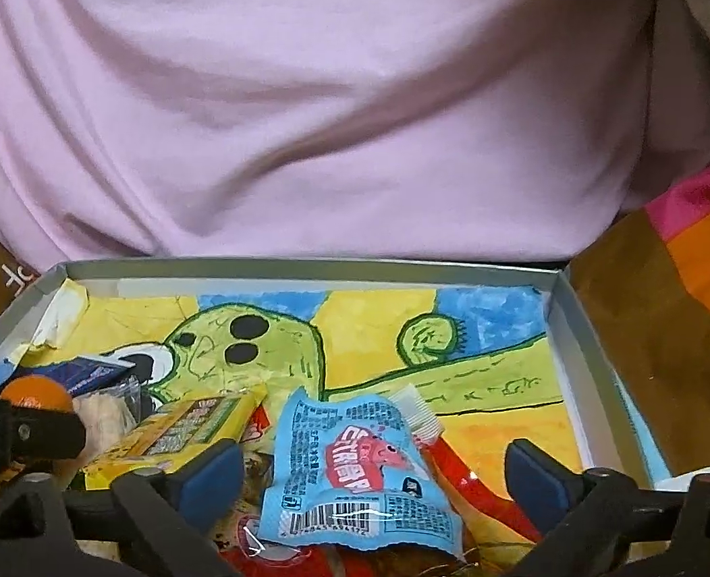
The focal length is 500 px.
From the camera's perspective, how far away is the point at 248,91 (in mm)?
321

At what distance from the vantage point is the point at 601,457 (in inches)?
7.66

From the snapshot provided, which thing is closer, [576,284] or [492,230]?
[576,284]

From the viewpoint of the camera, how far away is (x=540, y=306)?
29.2 cm

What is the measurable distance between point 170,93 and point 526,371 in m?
0.299

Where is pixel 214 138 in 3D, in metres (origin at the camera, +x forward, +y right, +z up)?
(0.332, -0.097, 0.105)

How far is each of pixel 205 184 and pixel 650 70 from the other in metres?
0.368

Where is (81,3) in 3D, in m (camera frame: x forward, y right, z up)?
(0.307, -0.215, 0.227)

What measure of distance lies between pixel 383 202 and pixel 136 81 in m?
0.204

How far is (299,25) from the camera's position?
1.044 feet

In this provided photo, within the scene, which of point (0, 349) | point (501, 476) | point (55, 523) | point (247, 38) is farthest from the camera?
point (247, 38)

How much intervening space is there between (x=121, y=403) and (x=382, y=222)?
20.5 cm

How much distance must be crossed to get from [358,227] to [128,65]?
0.212m

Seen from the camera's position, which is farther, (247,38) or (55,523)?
(247,38)

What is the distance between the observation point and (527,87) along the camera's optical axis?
34.4 centimetres

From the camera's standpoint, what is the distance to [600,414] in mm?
208

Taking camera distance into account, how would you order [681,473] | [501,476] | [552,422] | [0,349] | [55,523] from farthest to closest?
[0,349] → [552,422] → [501,476] → [681,473] → [55,523]

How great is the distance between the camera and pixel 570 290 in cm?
27.1

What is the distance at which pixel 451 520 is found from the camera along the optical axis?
0.150m

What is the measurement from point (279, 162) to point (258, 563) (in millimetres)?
267

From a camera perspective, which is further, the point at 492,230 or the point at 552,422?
the point at 492,230

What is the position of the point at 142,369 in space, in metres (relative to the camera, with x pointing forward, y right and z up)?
(0.278, -0.126, -0.046)

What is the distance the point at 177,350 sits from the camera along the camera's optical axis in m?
0.291
